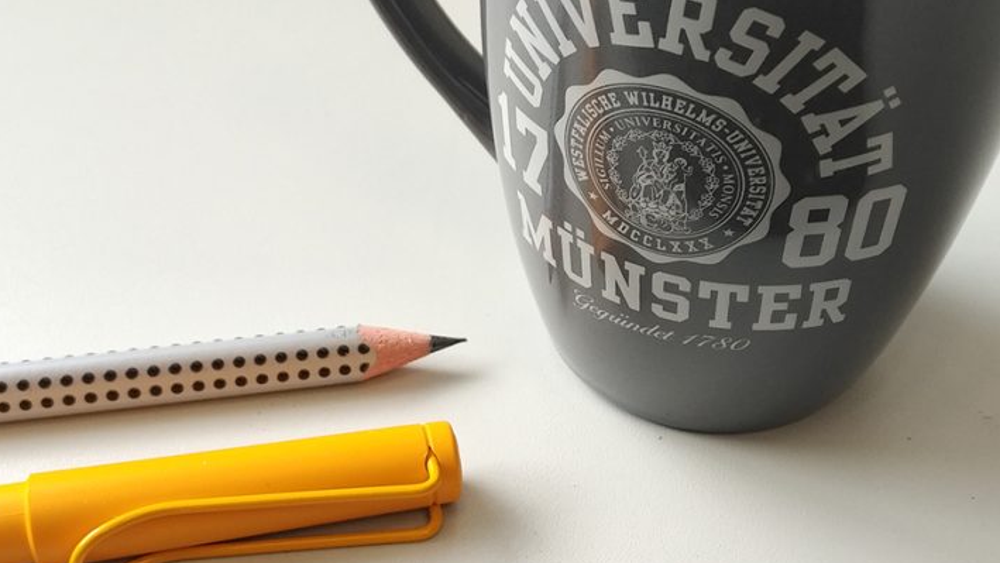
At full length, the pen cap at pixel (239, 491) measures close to 6cm.
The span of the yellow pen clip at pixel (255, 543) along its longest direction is 5cm.
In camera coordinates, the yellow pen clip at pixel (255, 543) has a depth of 32cm.
